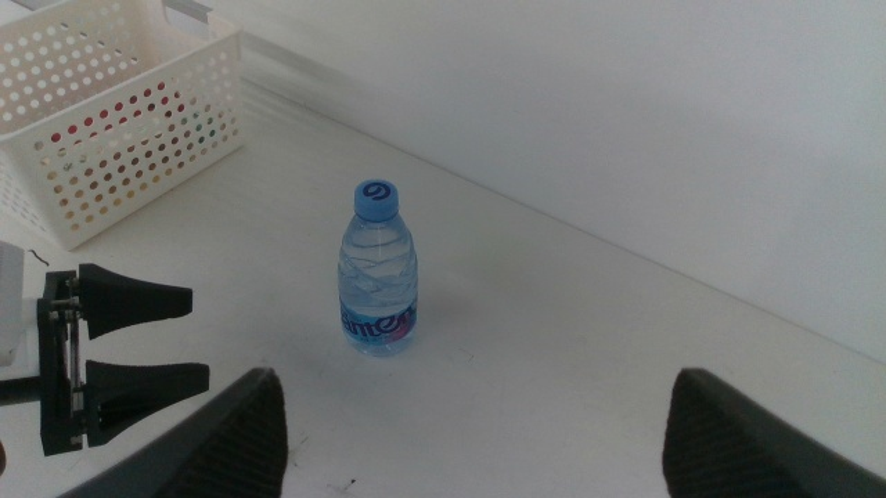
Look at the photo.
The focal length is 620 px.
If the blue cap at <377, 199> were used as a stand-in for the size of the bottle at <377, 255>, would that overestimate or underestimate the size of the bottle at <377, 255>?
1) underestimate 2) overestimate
1
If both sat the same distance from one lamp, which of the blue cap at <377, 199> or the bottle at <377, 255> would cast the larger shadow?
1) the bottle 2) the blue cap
1
